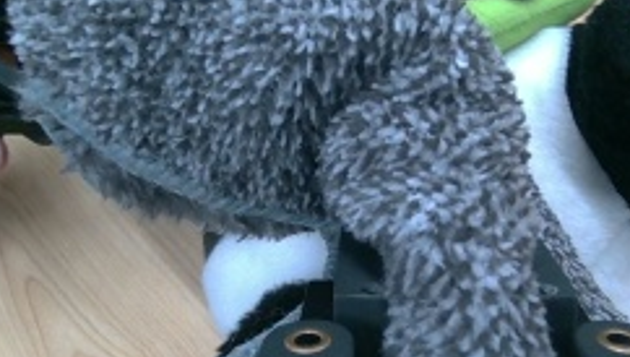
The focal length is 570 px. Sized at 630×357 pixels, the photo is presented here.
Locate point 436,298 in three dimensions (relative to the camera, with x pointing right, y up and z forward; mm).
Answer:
(16, -15, 71)

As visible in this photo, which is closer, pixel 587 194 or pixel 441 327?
pixel 441 327

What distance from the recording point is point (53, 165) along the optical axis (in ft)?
1.13

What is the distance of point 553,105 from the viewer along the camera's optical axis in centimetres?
13.3

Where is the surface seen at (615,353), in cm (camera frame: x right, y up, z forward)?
(3.8, -2.2, 6.5)

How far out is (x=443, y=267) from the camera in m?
0.07

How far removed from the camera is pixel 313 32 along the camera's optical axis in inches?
3.58

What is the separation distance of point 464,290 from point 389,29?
43 mm

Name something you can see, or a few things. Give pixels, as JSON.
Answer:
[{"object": "shaggy grey cloth", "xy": [264, 74]}]

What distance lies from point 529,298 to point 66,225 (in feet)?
0.94

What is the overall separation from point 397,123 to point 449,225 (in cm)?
2.0

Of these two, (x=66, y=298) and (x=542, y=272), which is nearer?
(x=542, y=272)

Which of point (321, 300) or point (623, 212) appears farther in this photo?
point (623, 212)

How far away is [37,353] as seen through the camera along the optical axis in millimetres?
264

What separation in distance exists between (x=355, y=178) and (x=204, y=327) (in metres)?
0.18

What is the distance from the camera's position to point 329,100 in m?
0.09

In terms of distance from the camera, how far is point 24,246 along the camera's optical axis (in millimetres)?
310

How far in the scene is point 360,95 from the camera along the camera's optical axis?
9.2 cm
